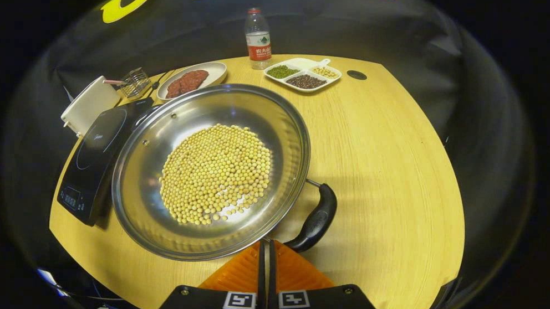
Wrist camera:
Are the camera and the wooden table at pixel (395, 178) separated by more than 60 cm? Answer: no
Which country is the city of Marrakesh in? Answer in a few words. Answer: Morocco
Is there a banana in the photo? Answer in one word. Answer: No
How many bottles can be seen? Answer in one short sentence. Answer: There is one bottle.
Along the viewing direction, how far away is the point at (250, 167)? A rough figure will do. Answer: about 23 cm
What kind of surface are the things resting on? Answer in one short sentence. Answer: They are on a light wood-coloured table.
